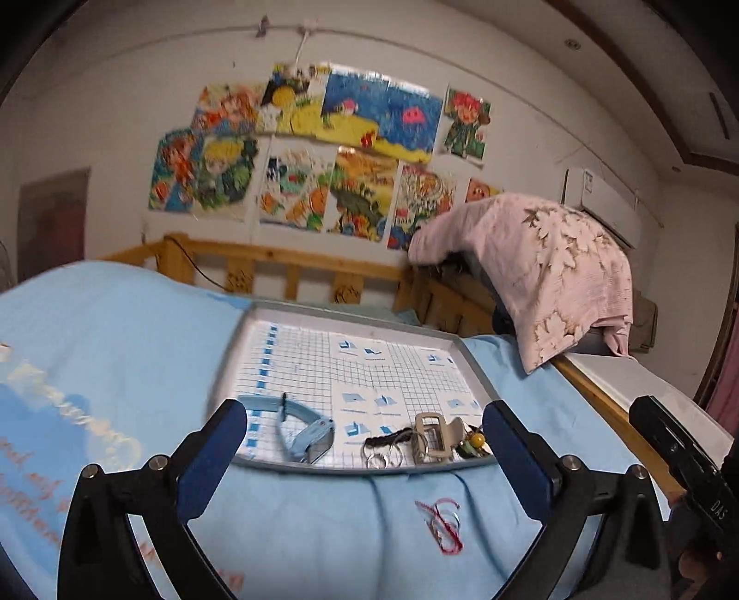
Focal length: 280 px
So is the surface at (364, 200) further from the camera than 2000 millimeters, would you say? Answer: no
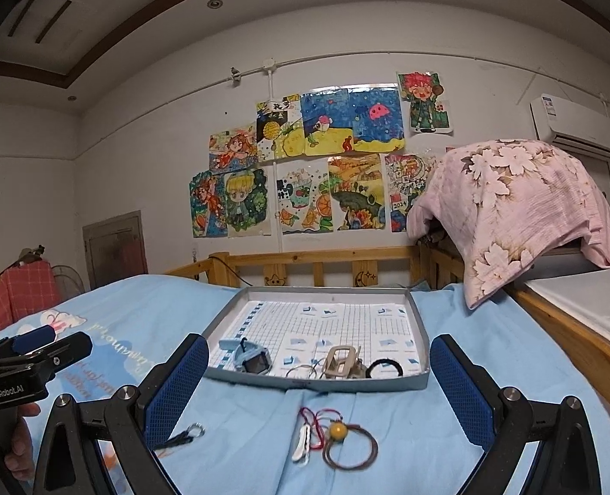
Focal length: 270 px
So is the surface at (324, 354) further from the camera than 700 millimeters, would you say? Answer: no
